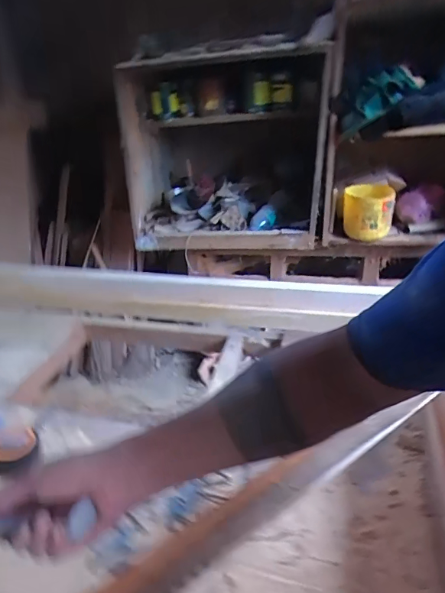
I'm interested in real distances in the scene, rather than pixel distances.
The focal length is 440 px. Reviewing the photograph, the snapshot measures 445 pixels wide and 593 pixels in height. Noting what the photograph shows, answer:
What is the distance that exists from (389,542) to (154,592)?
0.994ft

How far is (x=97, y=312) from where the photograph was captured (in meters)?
1.098

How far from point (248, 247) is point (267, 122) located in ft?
1.649

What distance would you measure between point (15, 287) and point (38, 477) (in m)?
0.876

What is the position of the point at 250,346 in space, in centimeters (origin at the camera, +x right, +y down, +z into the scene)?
(6.4, 11.4, 100.6)

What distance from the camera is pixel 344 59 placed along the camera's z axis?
1.525 meters

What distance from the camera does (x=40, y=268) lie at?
3.580 feet

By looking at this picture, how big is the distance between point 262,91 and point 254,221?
47.8cm

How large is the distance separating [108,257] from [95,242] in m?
0.153

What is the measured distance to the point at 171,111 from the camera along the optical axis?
1778mm

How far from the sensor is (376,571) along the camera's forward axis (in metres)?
0.506

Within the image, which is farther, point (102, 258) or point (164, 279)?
point (102, 258)

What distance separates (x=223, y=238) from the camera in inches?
67.74

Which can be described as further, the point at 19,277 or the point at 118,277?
the point at 19,277

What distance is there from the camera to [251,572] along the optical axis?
510 millimetres

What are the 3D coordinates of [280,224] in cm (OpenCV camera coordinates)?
(24.5, -30.3, 184.8)

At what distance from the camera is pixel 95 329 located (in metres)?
1.114

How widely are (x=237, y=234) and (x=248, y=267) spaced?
445 millimetres

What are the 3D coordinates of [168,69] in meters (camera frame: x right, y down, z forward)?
(-0.205, -0.862, 1.676)

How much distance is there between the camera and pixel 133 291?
0.986 meters

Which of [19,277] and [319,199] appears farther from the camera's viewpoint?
[319,199]

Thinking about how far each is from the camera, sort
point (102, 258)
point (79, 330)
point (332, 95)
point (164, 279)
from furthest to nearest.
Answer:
point (102, 258) > point (332, 95) > point (79, 330) > point (164, 279)

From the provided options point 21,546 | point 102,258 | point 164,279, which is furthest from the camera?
point 102,258
